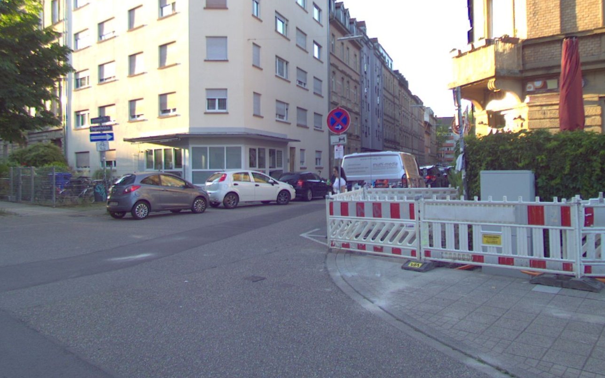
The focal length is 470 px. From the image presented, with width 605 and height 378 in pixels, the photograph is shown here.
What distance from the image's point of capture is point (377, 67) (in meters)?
60.1

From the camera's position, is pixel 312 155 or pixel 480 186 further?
pixel 312 155

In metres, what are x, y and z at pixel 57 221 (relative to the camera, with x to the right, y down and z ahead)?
(-8.13, 1.02, 15.64)

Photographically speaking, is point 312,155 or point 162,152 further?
point 312,155

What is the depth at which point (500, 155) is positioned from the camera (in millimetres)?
7723

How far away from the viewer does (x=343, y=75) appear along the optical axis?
145 feet

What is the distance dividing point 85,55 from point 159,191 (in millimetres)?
22175

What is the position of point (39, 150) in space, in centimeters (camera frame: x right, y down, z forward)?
(-1770, -255, 3151)

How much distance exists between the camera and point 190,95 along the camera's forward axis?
2492 centimetres

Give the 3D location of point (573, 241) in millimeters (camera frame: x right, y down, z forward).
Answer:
(3429, 645, 6020)

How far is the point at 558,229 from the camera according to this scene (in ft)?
20.1

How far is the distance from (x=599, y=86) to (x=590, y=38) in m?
1.32

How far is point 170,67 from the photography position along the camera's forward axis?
25.8m

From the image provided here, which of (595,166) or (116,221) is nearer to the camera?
(595,166)

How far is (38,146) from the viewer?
1277 inches

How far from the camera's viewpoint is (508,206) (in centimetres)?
652

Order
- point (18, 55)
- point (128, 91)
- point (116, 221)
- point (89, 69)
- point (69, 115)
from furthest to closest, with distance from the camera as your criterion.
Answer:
point (69, 115), point (89, 69), point (128, 91), point (18, 55), point (116, 221)

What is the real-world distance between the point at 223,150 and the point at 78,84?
1557 centimetres

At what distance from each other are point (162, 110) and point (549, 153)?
23.1 meters

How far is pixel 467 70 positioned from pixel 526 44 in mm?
1877

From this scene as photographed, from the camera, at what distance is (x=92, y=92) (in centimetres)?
3198

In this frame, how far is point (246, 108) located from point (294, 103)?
24.7 ft

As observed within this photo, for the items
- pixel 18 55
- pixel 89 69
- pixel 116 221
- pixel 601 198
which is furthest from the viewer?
pixel 89 69
